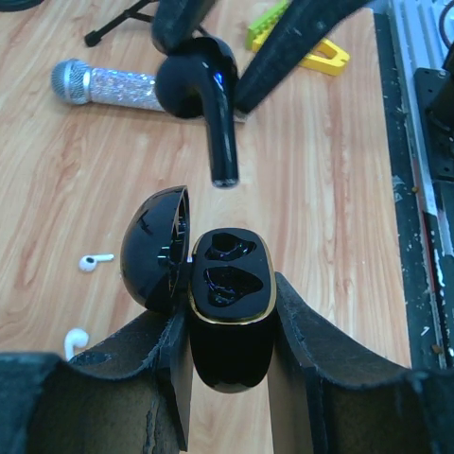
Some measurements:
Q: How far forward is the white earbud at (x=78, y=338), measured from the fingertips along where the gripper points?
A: 6 cm
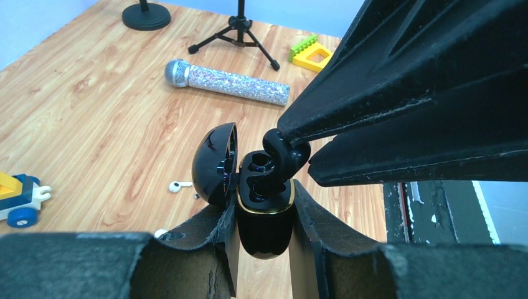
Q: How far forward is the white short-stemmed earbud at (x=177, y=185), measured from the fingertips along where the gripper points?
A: 12 cm
